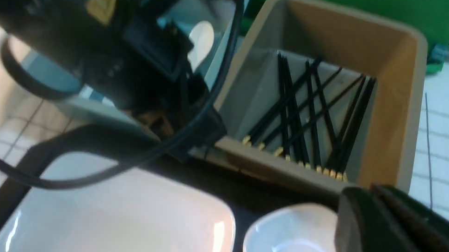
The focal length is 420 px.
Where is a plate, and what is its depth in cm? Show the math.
Location: (138, 220)
Opposite edges: (9, 218), (233, 218)
Span in the image = 233 - 9 = 224 px
Physical span: about 24.5 cm
Distance = focal length * physical span / span in the image = 420 * 24.5 / 224 = 45.9 cm
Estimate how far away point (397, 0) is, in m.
0.593
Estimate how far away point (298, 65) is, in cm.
66.0
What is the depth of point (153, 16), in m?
0.288
